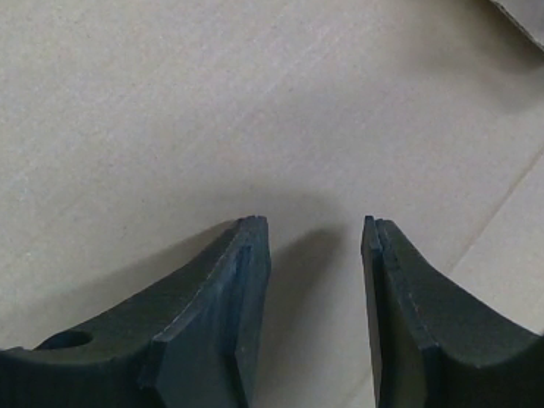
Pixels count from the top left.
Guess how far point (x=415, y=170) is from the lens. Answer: 16.7 centimeters
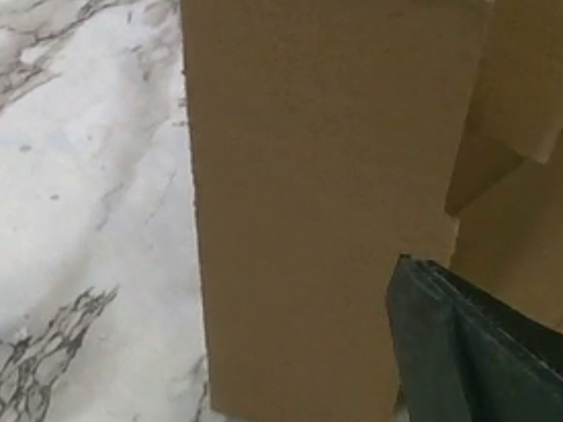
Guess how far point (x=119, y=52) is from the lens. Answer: 37.9 centimeters
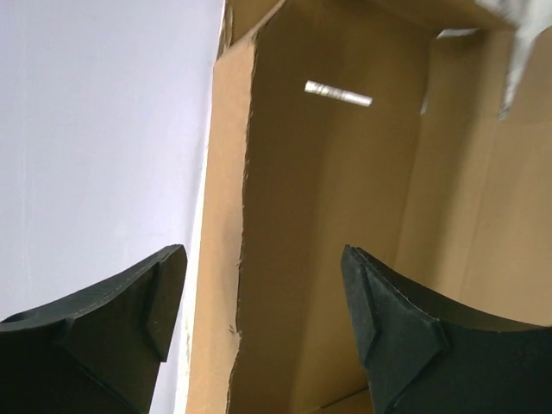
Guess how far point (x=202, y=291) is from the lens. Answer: 19.1 centimeters
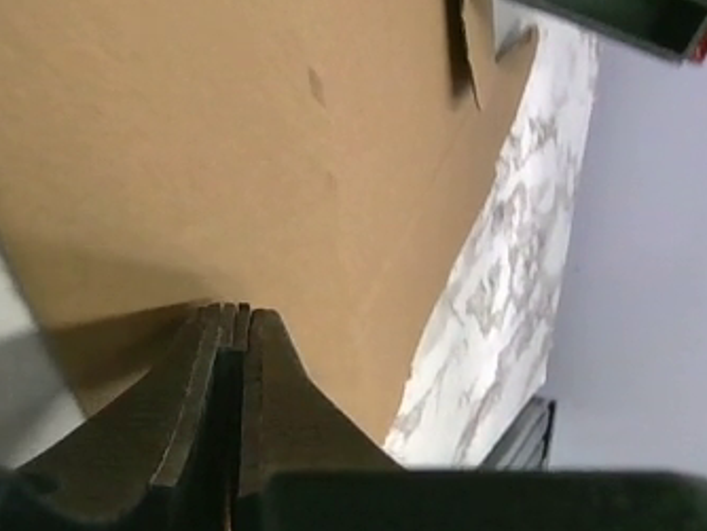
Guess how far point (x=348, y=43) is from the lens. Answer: 21.8 centimeters
